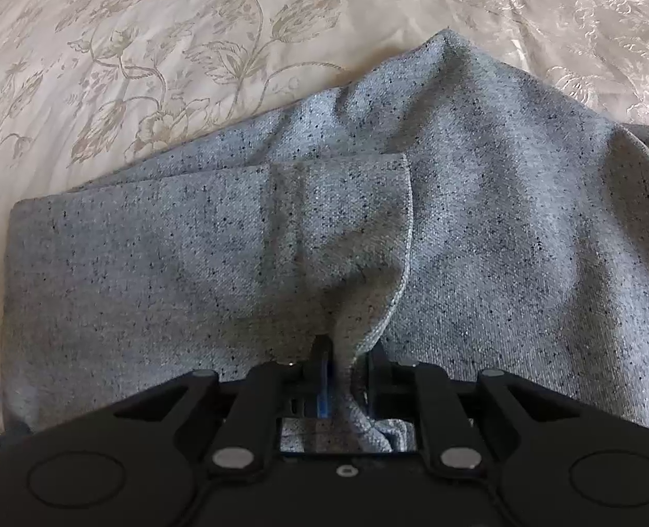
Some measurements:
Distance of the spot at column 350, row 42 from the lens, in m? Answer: 0.228 metres
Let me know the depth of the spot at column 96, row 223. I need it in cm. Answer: 19.0 centimetres
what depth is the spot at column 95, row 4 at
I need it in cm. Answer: 33.0 centimetres
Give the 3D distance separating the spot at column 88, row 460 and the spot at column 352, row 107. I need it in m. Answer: 0.178 metres
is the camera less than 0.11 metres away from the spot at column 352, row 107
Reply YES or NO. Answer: NO
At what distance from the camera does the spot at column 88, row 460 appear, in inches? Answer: 2.0 inches
